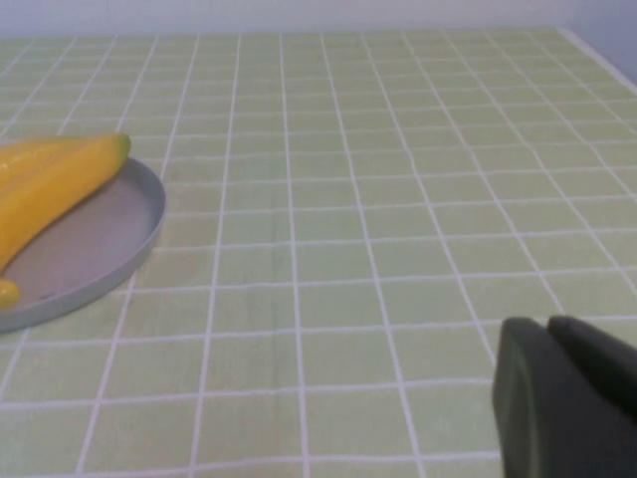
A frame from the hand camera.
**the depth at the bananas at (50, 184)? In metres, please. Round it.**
Close to 0.41 m.

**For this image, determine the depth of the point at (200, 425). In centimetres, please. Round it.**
The depth is 30 cm.

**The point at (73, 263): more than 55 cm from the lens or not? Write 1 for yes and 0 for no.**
0

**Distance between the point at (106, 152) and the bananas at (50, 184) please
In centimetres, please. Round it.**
roughly 6 cm

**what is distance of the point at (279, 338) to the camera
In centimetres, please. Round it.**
That's 35 cm.

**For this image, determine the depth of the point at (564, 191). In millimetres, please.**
Looks like 470 mm.

